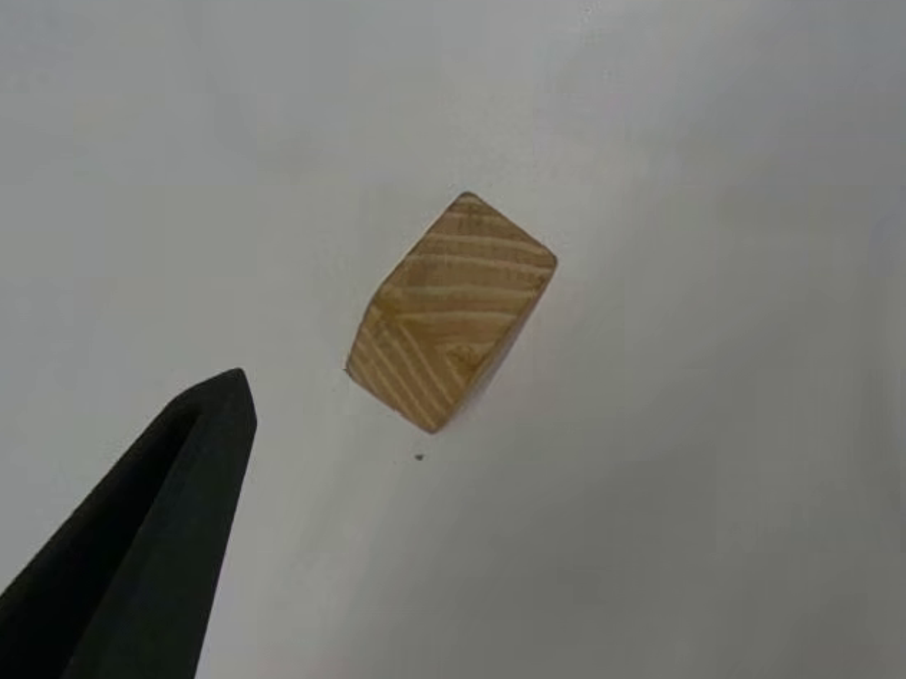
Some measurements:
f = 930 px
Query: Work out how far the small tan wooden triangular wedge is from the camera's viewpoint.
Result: ~18 cm.
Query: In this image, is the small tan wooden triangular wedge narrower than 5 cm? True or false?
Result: True.
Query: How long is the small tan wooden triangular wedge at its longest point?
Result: ~5 cm.
